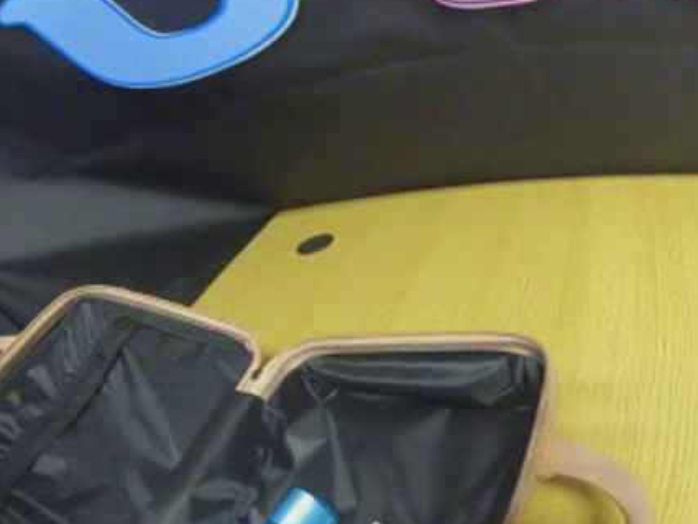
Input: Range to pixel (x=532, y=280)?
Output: Approximately 44.9 cm.
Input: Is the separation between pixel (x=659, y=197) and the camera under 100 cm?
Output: Yep.
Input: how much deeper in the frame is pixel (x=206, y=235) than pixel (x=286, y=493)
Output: Approximately 36.4 cm.
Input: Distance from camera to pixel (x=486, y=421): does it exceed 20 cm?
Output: Yep.
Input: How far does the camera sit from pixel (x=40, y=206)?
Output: Approximately 56.7 cm.
